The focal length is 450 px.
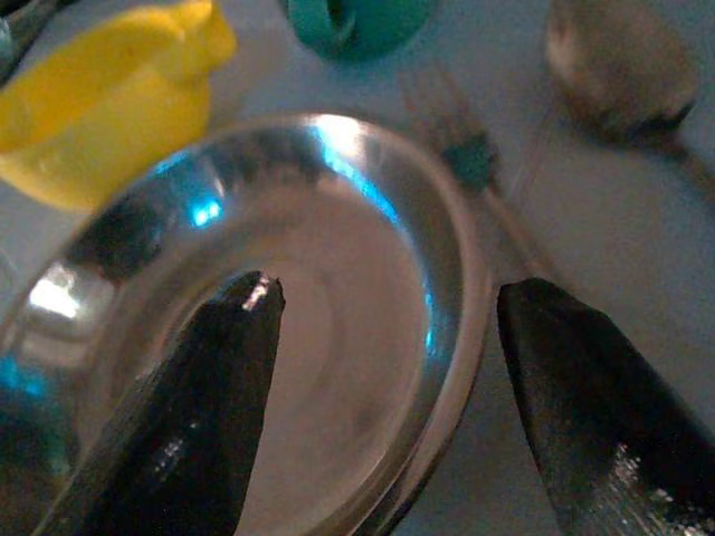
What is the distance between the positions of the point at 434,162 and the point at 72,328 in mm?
150

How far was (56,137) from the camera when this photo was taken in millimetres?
171

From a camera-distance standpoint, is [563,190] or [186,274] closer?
[563,190]

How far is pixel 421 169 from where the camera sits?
0.470 ft

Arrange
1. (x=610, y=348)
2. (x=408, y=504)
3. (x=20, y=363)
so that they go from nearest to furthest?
(x=610, y=348)
(x=408, y=504)
(x=20, y=363)

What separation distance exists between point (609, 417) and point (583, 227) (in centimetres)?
9.1

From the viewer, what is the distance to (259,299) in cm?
8.5

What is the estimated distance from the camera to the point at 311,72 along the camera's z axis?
239 mm

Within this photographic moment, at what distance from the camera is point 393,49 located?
0.22m

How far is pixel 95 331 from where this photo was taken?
7.03 inches

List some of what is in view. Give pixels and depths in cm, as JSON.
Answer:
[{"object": "spoon", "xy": [615, 61], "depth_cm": 15.2}, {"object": "fork", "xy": [475, 168], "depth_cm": 16.6}]

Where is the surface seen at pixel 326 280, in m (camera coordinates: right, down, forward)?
(-0.012, 0.007, 0.164)

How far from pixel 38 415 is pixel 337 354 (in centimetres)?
10.9

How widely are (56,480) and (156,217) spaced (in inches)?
3.94

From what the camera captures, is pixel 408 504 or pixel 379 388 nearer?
pixel 408 504

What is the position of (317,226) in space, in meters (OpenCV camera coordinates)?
(-0.016, -0.014, 0.176)

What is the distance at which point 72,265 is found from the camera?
179mm

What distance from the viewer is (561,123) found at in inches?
6.41
